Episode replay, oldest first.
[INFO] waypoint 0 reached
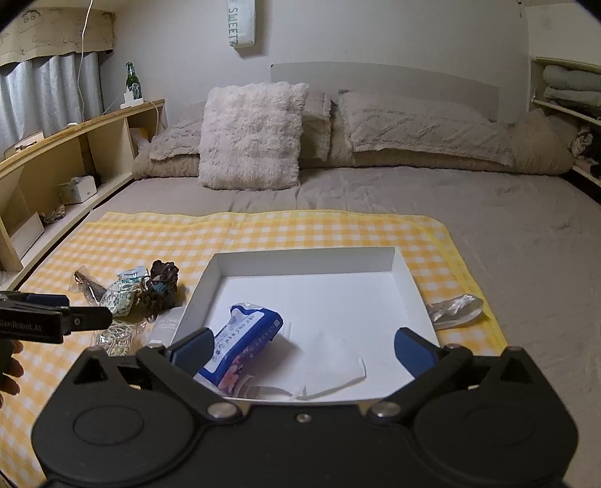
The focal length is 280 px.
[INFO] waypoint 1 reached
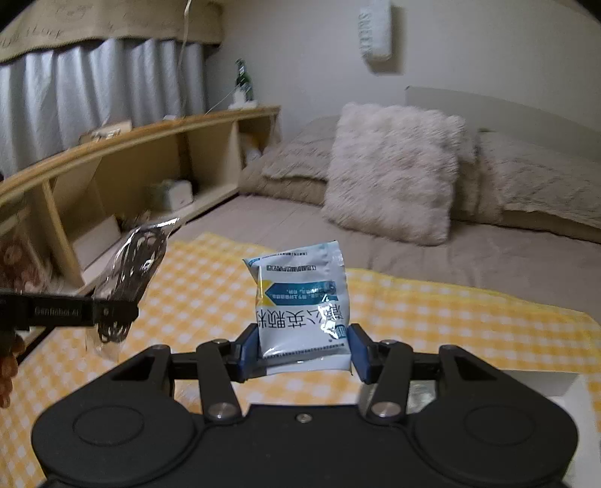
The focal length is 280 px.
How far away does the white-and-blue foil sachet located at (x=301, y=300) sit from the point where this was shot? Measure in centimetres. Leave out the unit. 13.9
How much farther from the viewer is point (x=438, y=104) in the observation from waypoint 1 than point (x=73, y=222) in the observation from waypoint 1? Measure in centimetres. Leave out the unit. 30.6
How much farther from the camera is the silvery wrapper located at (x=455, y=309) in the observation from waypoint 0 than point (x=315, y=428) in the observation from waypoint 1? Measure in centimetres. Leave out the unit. 32.0
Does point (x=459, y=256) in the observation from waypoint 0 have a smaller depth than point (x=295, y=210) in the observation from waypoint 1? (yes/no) yes
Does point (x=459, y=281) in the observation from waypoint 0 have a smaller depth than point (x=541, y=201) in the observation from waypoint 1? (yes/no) yes
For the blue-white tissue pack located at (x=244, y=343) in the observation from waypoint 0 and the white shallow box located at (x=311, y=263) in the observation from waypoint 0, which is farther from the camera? white shallow box
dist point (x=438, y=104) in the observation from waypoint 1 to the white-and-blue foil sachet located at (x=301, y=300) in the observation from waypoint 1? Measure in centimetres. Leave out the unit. 112.0
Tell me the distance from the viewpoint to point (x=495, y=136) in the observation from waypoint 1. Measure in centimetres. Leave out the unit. 79.2
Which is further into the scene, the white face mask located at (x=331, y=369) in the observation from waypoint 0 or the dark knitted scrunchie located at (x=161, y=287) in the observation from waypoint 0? dark knitted scrunchie
